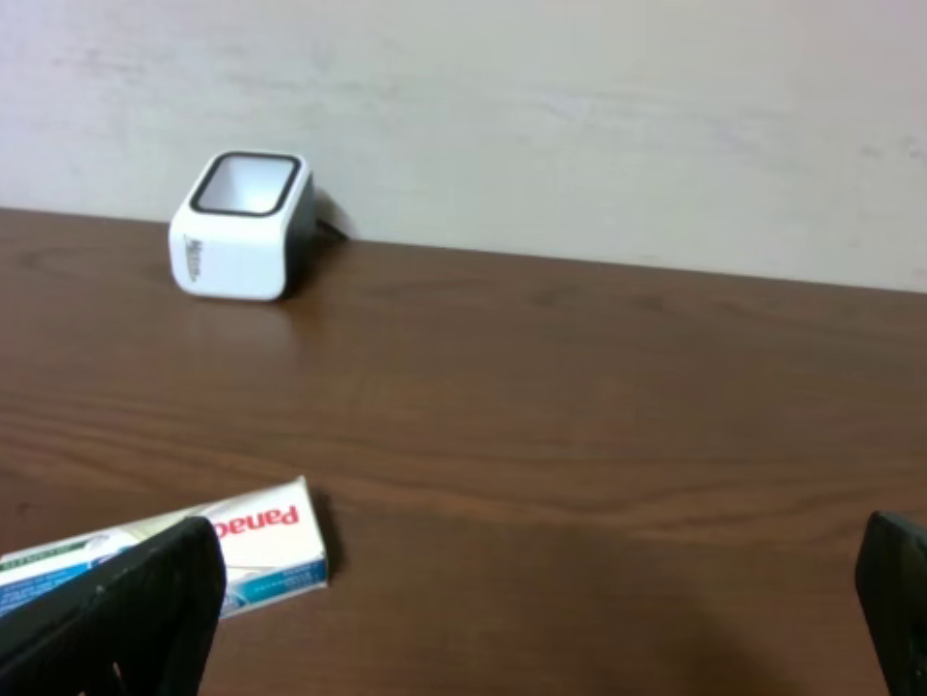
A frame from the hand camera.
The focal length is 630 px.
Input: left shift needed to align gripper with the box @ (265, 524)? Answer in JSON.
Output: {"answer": true}
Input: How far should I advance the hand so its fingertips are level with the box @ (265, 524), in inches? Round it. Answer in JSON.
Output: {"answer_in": 5}
